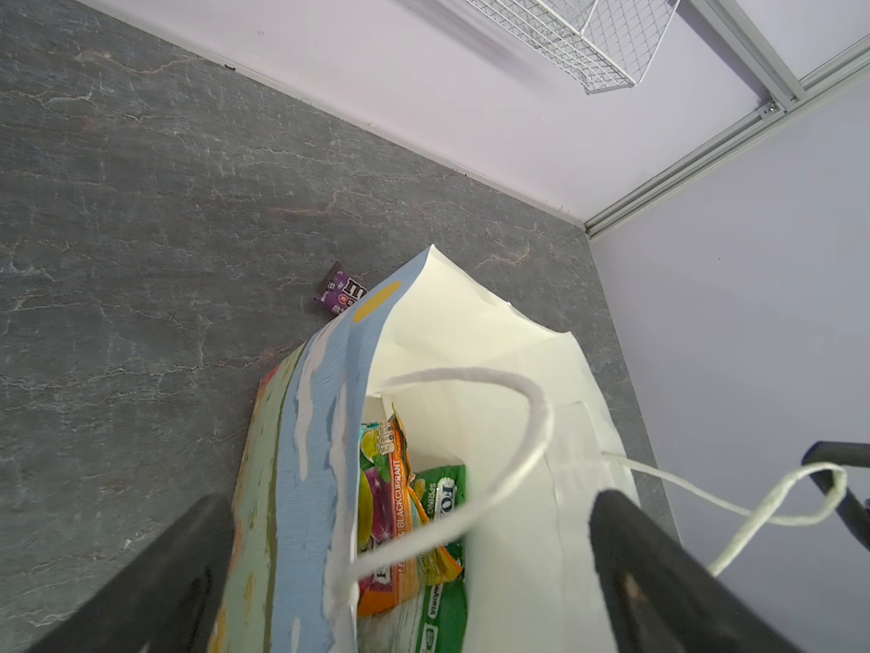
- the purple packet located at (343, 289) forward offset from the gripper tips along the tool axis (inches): 14.1
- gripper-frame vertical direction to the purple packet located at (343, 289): down
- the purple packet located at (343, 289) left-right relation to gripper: left
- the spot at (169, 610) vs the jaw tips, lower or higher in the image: lower
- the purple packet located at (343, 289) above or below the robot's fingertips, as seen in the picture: above
